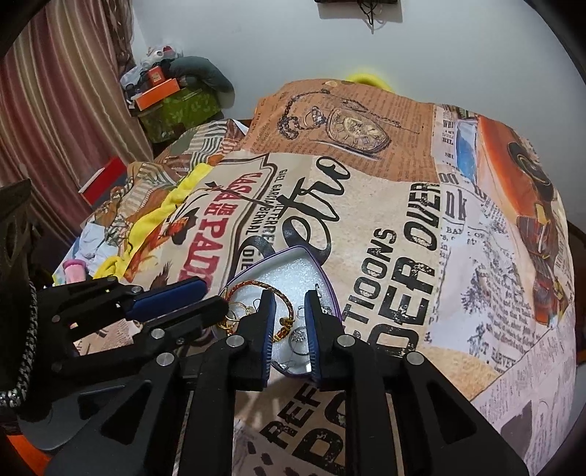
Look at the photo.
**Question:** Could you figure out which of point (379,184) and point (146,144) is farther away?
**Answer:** point (146,144)

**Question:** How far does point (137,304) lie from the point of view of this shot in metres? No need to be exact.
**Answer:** 0.11 m

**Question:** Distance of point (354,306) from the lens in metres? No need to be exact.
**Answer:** 0.18 m

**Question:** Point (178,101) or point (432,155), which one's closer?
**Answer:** point (432,155)

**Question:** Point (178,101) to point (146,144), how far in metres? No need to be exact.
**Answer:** 0.48 m

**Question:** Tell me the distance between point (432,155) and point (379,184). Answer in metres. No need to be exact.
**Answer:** 0.21 m

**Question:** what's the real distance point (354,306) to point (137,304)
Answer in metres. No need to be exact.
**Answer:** 0.16 m

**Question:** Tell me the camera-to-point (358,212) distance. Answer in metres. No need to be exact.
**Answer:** 0.24 m

